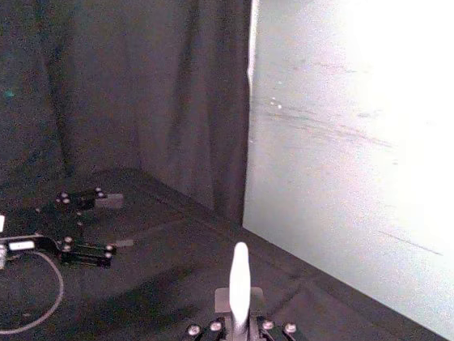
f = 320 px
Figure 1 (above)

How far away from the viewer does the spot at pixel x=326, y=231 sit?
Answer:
0.815 m
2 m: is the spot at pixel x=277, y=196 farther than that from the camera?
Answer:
no
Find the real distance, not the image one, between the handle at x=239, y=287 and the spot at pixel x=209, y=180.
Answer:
0.815 m
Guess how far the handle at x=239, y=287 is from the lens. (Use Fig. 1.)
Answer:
0.143 m
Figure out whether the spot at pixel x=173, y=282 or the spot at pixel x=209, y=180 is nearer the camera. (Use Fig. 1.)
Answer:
the spot at pixel x=173, y=282
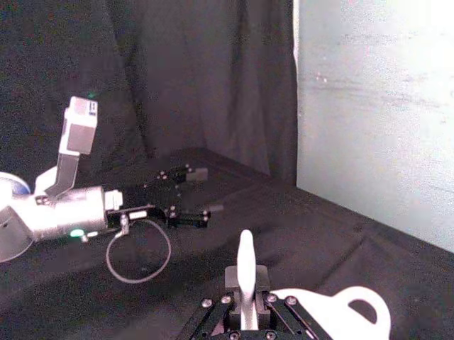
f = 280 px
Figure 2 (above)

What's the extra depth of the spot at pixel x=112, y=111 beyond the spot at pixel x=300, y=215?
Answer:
0.209 m
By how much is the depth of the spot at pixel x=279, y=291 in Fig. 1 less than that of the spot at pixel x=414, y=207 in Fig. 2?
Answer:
0.287 m
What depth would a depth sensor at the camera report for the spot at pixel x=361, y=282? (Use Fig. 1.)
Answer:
0.775 m
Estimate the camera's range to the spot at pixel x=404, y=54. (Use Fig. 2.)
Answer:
0.627 m
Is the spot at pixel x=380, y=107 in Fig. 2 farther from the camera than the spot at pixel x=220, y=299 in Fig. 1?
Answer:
yes
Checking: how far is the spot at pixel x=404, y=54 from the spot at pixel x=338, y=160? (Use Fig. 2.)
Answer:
0.329 m
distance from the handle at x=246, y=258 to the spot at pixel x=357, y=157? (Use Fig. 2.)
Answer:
0.757 m
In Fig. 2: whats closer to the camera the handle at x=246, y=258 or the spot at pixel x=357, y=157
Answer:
the handle at x=246, y=258
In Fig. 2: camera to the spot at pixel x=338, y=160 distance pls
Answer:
0.852 m
